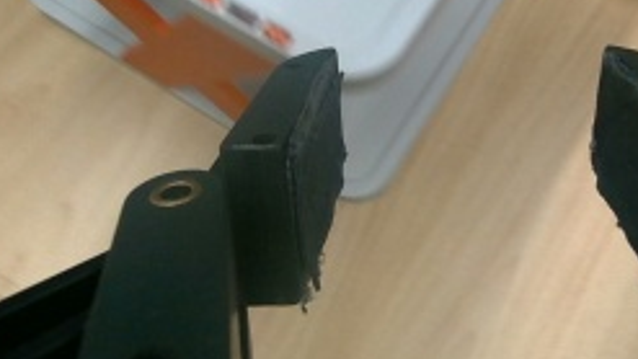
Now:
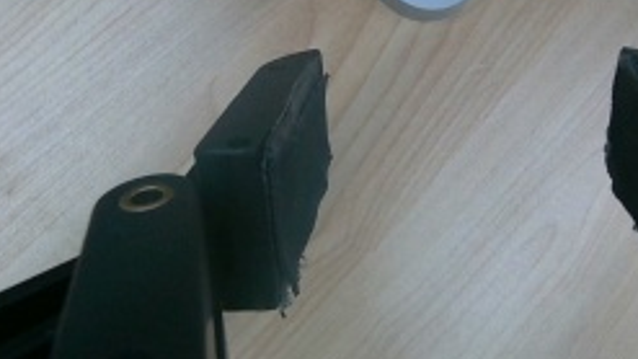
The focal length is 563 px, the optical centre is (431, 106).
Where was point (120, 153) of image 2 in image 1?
hidden
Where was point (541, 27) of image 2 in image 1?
[445, 188]
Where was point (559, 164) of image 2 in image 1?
[470, 288]
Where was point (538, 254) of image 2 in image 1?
[462, 358]
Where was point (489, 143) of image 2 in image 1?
[417, 282]
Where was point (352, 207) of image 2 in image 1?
[325, 346]
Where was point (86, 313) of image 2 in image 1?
on the gripper
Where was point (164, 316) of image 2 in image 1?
on the gripper
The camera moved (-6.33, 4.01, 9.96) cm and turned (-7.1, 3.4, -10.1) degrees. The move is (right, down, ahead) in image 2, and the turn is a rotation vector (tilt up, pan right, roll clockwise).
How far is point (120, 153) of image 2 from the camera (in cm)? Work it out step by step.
Match in image 1: hidden, so can't triangulate
Estimated depth ≈ 19.4 cm
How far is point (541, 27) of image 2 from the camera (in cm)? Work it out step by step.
Match in image 1: (445, 188)
Lens distortion: small
With the camera's turn undone = (445, 188) rotated by (7.1, -3.4, 10.1) degrees = (403, 116)
Parallax in x = 403 − 541 = -138 px
Pixels from centre = 403 − 431 = -28 px
Depth = (focal length × move right − pixels from centre × move ahead) / parallax = (563 × (-6.33) − (-28) × 9.96) / (-138) = (-3563.79 − (-278.88)) / (-138) = -3284.91 / (-138) = 23.8 cm
